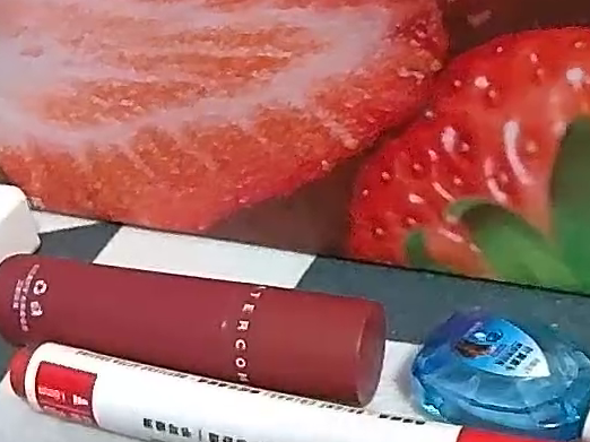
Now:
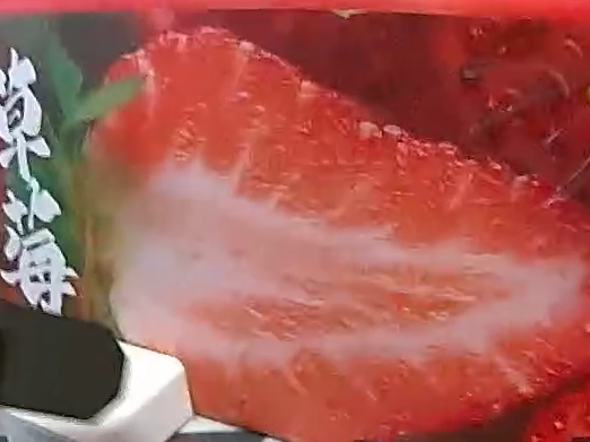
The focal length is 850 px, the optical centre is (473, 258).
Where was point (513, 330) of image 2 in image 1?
[331, 82]
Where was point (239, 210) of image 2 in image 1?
[71, 0]
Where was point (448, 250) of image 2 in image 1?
[261, 8]
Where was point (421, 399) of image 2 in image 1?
[255, 163]
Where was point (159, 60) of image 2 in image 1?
out of view
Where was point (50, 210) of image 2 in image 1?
out of view
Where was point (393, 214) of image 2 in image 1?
out of view
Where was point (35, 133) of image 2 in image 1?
out of view
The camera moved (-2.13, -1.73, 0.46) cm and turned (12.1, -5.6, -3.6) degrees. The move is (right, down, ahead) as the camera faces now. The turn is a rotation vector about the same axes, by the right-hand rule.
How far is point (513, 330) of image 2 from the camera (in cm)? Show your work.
In image 1: (331, 82)
Lens distortion: small
Without the rotation = (331, 82) rotated by (-12.1, 5.6, 3.6) degrees = (423, 259)
Parallax in x = 423 - 513 = -90 px
Pixels from centre = 423 - 473 = -50 px
Depth = (focal length * move right - pixels from centre * move ahead) / parallax = (850 * (-2.13) - (-50) * 0.46) / (-90) = (-1810.5 - (-23)) / (-90) = -1787.5 / (-90) = 19.9 cm
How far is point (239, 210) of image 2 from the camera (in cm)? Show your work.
In image 1: (71, 0)
Lens distortion: too large to triangulate
Estimated depth ≈ 20.7 cm
